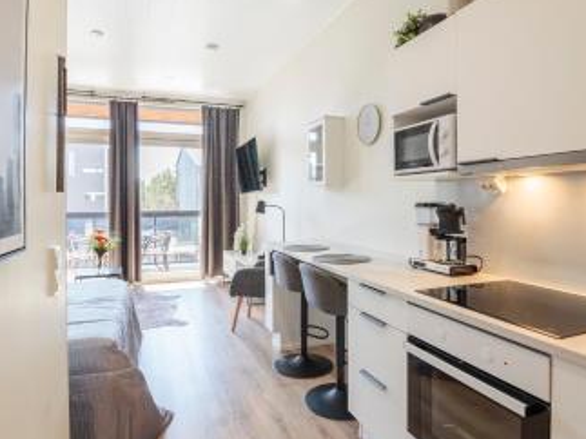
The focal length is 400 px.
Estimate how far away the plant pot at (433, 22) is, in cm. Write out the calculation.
Opposite edges: (418, 31), (446, 14)
Actual size: about 17.4 cm
Size in pixels = sqrt((446 - 418)^2 + (31 - 14)^2) = 33 px
Depth = focal length * actual size / size in pixels = 400 * 17.4 / 33 = 210.9 cm
